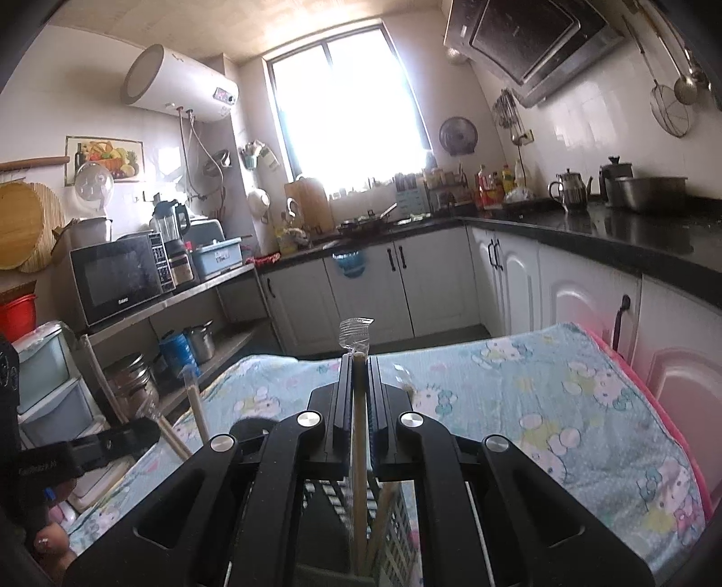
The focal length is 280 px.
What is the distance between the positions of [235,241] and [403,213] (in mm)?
1159

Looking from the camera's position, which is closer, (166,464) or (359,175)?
(166,464)

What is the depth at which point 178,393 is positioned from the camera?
86.7 centimetres

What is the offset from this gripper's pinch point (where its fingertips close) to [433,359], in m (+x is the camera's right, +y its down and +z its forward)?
(0.134, 0.075, 0.347)

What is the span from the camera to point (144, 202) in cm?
117.0

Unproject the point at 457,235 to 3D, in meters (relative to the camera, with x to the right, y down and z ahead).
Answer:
(0.534, -0.333, 1.409)

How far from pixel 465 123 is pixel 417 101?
15.77 inches

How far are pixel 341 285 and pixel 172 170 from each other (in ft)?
4.523

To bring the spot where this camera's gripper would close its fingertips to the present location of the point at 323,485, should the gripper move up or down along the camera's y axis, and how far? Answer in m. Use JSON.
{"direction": "down", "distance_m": 0.098}

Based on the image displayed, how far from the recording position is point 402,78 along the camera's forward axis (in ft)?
5.637

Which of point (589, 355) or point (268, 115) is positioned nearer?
point (589, 355)

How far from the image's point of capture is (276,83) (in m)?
1.892

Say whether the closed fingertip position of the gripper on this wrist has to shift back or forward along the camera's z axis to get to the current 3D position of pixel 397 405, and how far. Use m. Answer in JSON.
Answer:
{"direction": "back", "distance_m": 0.039}

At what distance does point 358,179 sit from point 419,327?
4.025 ft

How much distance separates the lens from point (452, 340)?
1.503 metres

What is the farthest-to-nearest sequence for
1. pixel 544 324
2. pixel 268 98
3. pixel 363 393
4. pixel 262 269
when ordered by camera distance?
pixel 268 98, pixel 262 269, pixel 544 324, pixel 363 393

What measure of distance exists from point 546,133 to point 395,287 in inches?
49.27

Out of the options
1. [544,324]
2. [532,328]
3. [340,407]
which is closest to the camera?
[340,407]

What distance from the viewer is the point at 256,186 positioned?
6.315 feet

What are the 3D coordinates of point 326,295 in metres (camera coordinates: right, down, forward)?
(-0.191, -0.012, 1.628)

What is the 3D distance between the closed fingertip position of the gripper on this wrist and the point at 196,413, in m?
0.171

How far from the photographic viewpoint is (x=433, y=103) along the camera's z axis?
1.667 metres

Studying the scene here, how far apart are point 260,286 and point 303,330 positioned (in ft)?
1.264

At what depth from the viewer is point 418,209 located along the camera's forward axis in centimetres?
189.2

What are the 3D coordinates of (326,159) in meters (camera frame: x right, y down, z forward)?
(-0.262, -1.111, 2.031)

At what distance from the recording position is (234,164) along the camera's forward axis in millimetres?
1713

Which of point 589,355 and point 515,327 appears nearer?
point 589,355
